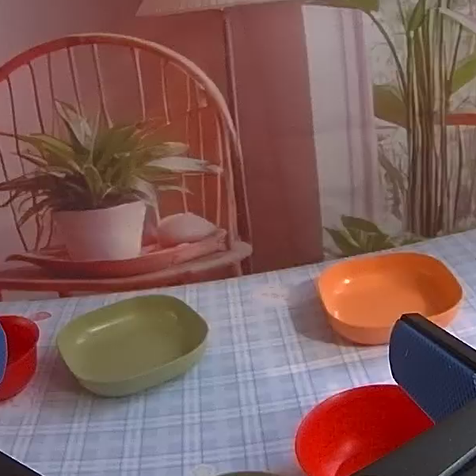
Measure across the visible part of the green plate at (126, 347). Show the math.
True size ≈ 14.8 cm
Edges: (69, 368), (203, 319)
Apparent size = √((203 − 69)² + (368 − 319)²) = 143 px
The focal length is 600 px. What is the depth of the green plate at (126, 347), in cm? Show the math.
Distance = focal length × true size / apparent size = 600 × 14.8 / 143 = 62.1 cm
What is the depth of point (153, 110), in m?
0.832
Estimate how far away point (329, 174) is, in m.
0.876
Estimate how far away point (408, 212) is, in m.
0.898
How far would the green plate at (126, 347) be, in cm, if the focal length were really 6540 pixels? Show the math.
Distance = focal length × true size / apparent size = 6540 × 14.8 / 143 = 676.9 cm
